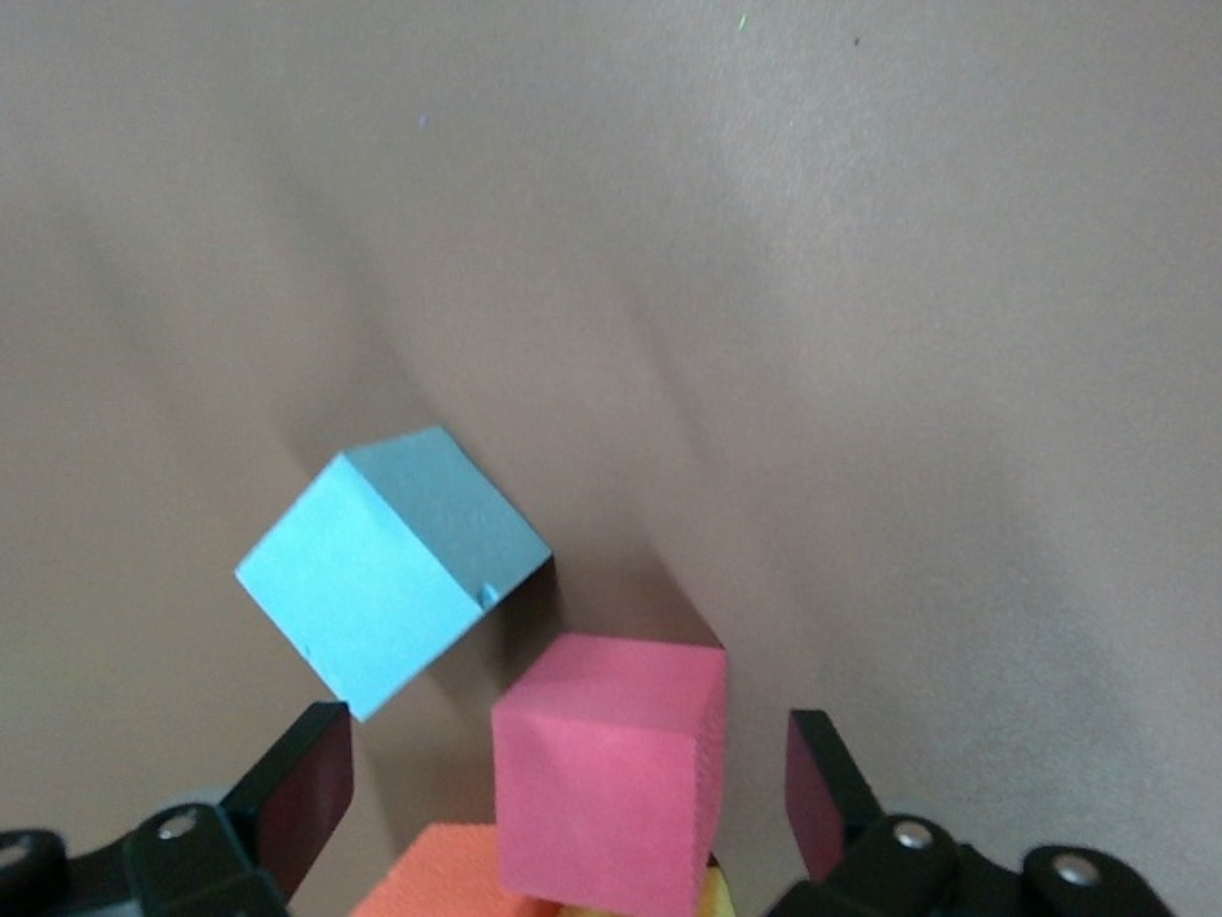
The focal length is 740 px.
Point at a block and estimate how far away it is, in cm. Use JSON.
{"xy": [401, 543], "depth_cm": 21.2}
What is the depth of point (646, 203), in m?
0.233
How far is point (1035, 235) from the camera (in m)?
0.207
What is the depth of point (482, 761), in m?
0.288
